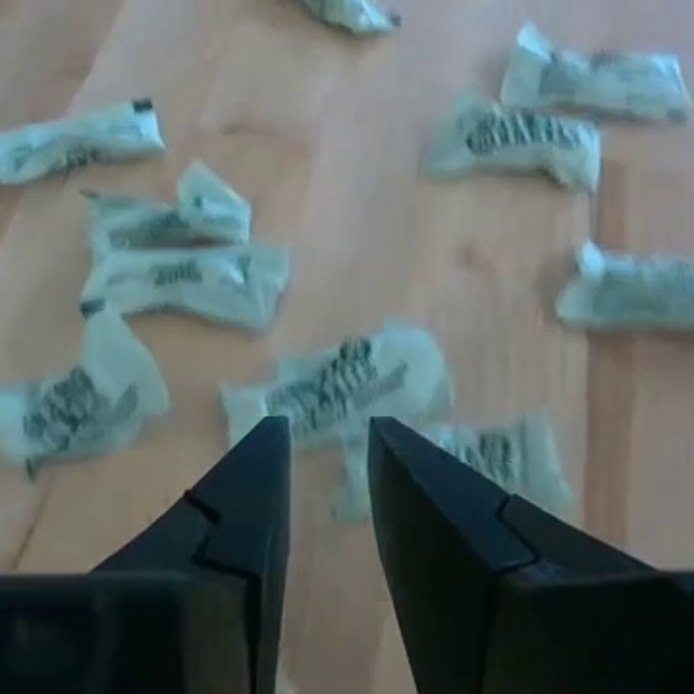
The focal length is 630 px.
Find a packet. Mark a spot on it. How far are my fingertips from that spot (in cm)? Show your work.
Where the fingertips would meet: pixel (342, 450), depth: about 10.9 cm
Packet: pixel (625, 85), depth: about 20.5 cm
Forward = object depth - fingertip depth = 20.5 - 10.9 = 9.6 cm
Right of the fingertips: about 10.3 cm
Down from the fingertips: about -10.3 cm
Straight-line distance = sqrt(forward^2 + right^2 + down^2) = sqrt(9.6^2 + 10.3^2 + (-10.3)^2) = 17.4 cm
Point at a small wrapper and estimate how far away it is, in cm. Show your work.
Pixel: (218, 282)
Edge pixels: (93, 270), (283, 290)
Size in the image = sqrt((283 - 93)^2 + (290 - 270)^2) = 191 px
Actual size: about 5.1 cm
Depth = focal length * actual size / size in the image = 630 * 5.1 / 191 = 16.8 cm
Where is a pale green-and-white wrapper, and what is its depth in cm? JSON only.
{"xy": [39, 151], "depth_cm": 20.1}
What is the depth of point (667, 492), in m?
0.153
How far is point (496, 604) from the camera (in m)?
0.063
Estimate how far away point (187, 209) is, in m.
0.180
